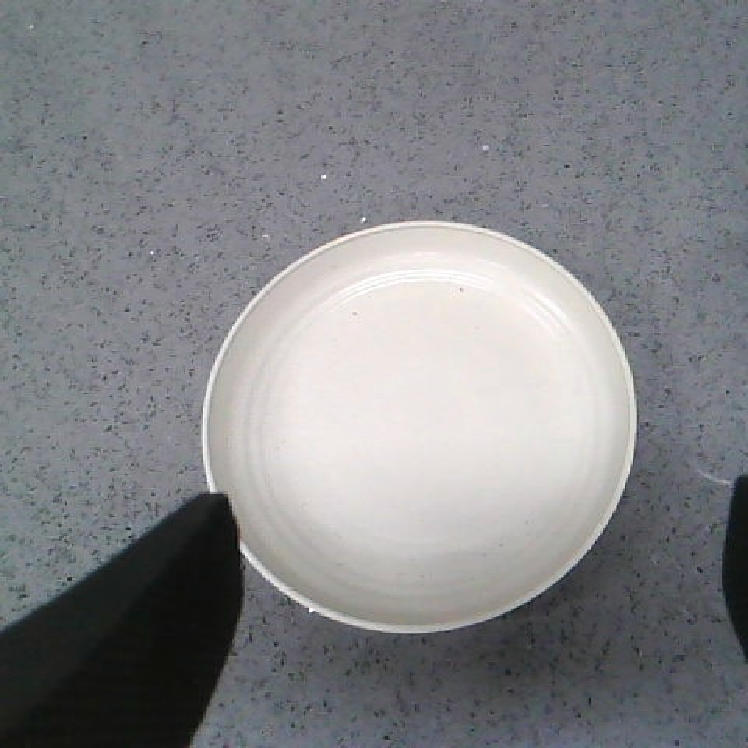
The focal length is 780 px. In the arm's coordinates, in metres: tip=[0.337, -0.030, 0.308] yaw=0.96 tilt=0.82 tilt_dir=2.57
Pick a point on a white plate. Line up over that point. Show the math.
White plate: pixel (421, 412)
Where the gripper would land: (485, 648)
Error right in the picture ≈ -0.030 m
Error up in the picture ≈ 0.104 m
Picture right, in the arm's axes = (cos(yaw), sin(yaw)) = (cos(0.96), sin(0.96)) = (0.574, 0.819)
Picture up, in the arm's axes = (-sin(yaw), cos(yaw)) = (-0.819, 0.574)
Move = error right * picture right + error up * picture up = -0.030 * (0.574, 0.819) + 0.104 * (-0.819, 0.574) = (-0.102, 0.035) m
Target = tip + move = (0.337, -0.030) + (-0.102, 0.035) = (0.235, 0.005) m
Length of the move = sqrt((-0.102)^2 + 0.035^2) = 0.108 m
Lined up already (within 0.02 m)? 0.108 >= 0.02, so no
